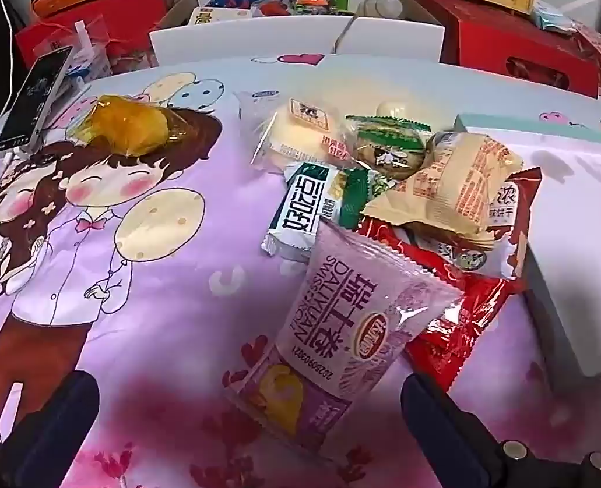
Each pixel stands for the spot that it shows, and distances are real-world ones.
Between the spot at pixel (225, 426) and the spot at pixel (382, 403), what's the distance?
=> around 8 centimeters
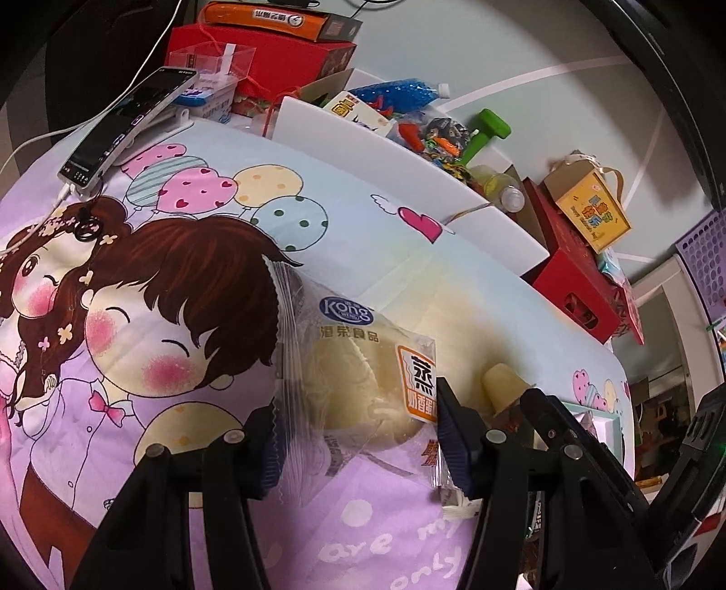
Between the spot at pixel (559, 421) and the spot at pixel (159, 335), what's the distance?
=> around 24 centimeters
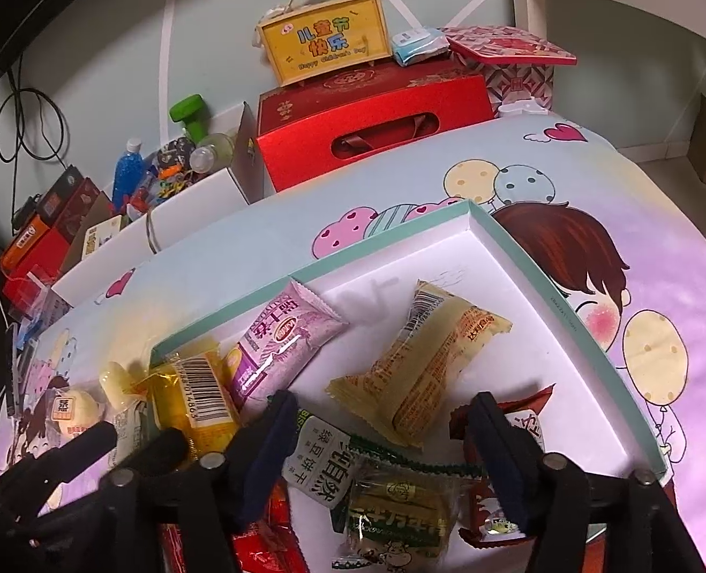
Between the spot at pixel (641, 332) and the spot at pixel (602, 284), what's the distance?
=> around 5 centimeters
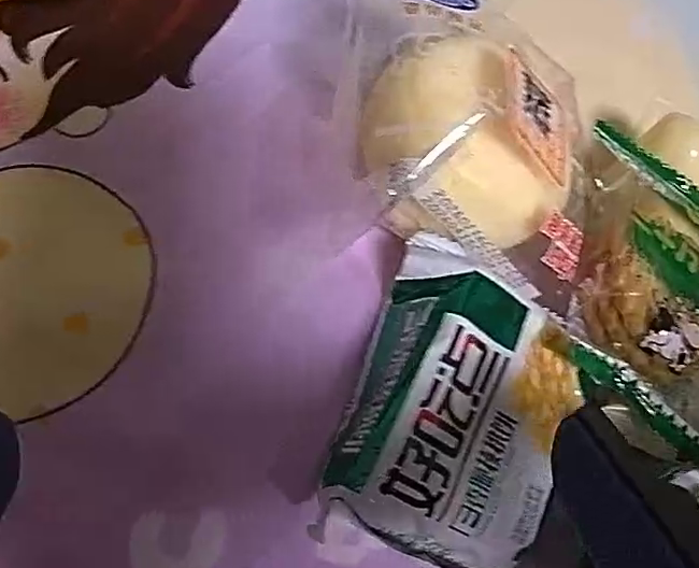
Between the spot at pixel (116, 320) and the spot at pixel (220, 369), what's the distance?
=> around 3 centimeters
